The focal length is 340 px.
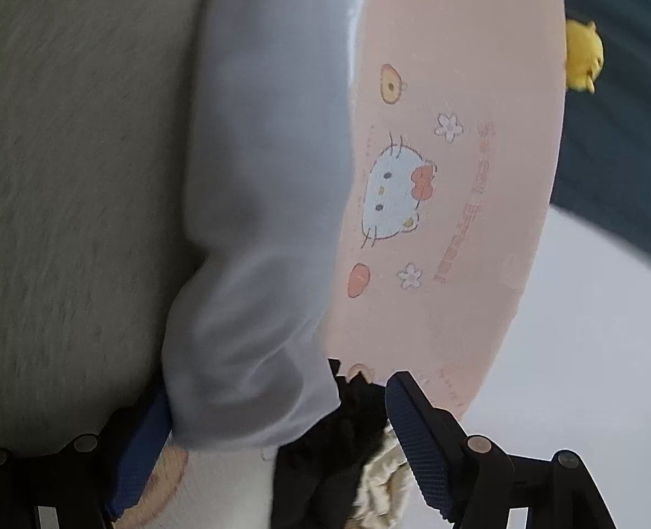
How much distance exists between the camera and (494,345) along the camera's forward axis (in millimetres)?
684

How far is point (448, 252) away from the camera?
0.632 metres

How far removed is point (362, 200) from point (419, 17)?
14.30 inches

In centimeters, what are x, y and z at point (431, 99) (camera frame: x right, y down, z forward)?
(19.3, -29.0, 52.5)

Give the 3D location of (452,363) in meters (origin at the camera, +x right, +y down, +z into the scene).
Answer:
(0.293, 0.218, 0.708)

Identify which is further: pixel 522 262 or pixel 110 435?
pixel 522 262

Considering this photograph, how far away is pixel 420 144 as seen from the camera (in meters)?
0.557

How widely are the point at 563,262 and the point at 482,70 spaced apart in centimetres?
48.6

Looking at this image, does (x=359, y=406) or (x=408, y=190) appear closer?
(x=359, y=406)

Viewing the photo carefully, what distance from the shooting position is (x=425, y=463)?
77 millimetres

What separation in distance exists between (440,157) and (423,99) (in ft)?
0.354

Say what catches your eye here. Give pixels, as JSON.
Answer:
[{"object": "little yellow toy", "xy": [583, 51]}]

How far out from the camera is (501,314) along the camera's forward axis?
660 mm

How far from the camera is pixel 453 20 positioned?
467 millimetres

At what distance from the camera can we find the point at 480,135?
550mm

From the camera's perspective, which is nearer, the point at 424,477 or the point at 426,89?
the point at 424,477

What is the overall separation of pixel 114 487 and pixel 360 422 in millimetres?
418

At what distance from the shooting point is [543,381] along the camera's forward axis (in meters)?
0.780
